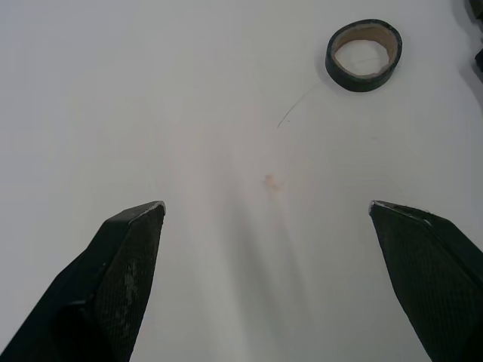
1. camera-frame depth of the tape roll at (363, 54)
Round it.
Roughly 18 cm
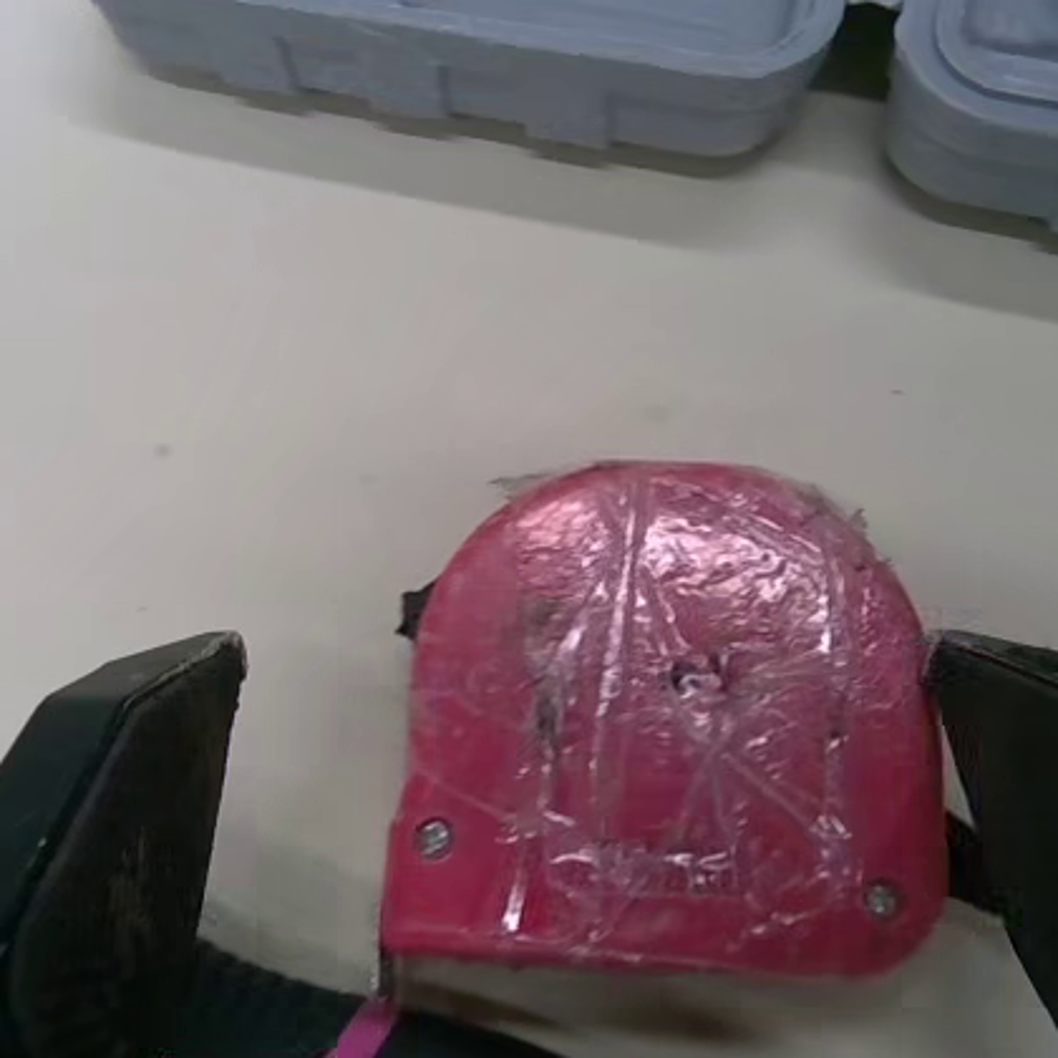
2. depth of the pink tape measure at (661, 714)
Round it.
Roughly 10 cm
